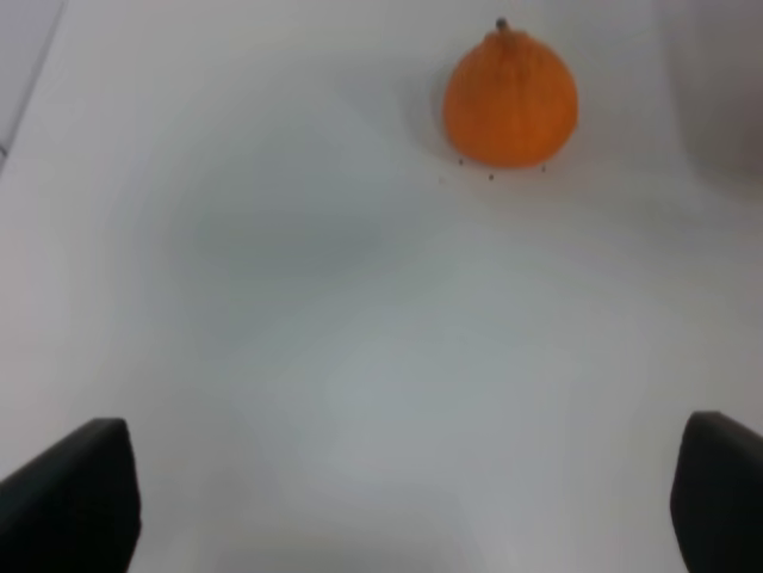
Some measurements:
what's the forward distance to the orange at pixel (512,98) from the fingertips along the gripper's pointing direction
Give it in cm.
The forward distance from the fingertips along the approach axis to the orange at pixel (512,98) is 32.1 centimetres.
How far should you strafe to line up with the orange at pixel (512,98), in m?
The lateral offset of the orange at pixel (512,98) from the gripper fingertips is 0.069 metres right.
